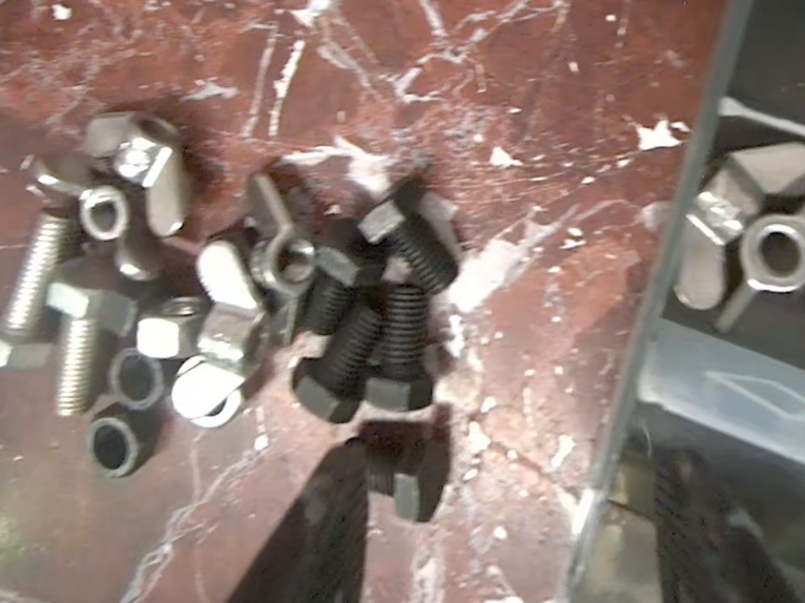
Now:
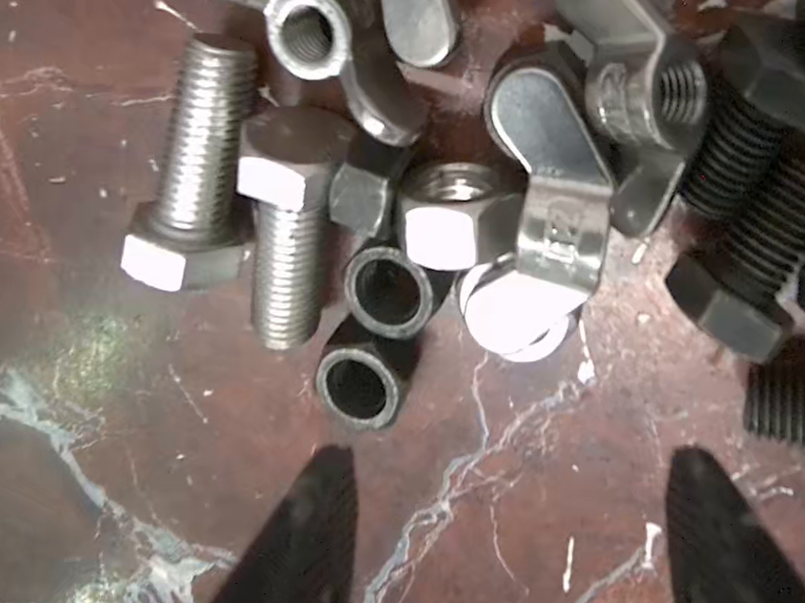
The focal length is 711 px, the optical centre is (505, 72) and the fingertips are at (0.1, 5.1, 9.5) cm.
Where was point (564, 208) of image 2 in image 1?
[227, 322]
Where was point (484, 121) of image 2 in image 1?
[195, 270]
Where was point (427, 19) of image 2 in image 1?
[169, 210]
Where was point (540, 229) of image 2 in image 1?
[213, 334]
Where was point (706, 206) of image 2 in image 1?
[315, 329]
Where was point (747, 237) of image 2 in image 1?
[332, 349]
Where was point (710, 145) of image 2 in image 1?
[314, 292]
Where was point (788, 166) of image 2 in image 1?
[356, 306]
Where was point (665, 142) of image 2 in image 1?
[285, 289]
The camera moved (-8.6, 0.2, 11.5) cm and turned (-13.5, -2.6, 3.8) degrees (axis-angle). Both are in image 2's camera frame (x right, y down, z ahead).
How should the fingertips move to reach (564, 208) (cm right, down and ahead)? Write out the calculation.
Match in image 1: (227, 322)
Lens distortion: small
Corrected for the turn = (227, 322) rotated by (13.5, 2.6, -3.8) degrees = (288, 158)
Shift in x = 288 − 564 = -276 px
Pixels from centre = 288 − 505 = -217 px
Depth = (focal length × move right − pixels from centre × move ahead) / shift = (711 × (-8.6) − (-217) × 11.5) / (-276) = (-6114.6 − (-2495.5)) / (-276) = -3619.1 / (-276) = 13.1 cm
Right of the camera ≈ 1.1 cm
Down from the camera ≈ 2.3 cm
Offset = (right, down, depth) − fingertips = (1.1, 2.3, 13.1) − (0.1, 5.1, 9.5) = (1.0, -2.8, 3.6) cm
Between the fingers? no
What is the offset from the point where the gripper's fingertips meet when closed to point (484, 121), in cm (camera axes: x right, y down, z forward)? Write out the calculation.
Match in image 1: (195, 270)
Lens distortion: small
Corrected for the turn = (195, 270) rotated by (13.5, 2.6, -3.8) degrees = (251, 113)
Shift in x = 251 − 484 = -233 px
Pixels from centre = 251 − 505 = -254 px
Depth = (focal length × move right − pixels from centre × move ahead) / shift = (711 × (-8.6) − (-254) × 11.5) / (-233) = (-6114.6 − (-2921)) / (-233) = -3193.6 / (-233) = 13.7 cm
Right of the camera = (x − centre x) × depth / focal length = (484 − 505) × 13.7 / 711 = -0.4 cm
Down from the camera = (y − centre y) × depth / focal length = (121 − 72) × 13.7 / 711 = 0.9 cm
Offset = (right, down, depth) − fingertips = (-0.4, 0.9, 13.7) − (0.1, 5.1, 9.5) = (-0.5, -4.2, 4.2) cm
Between the fingers? no
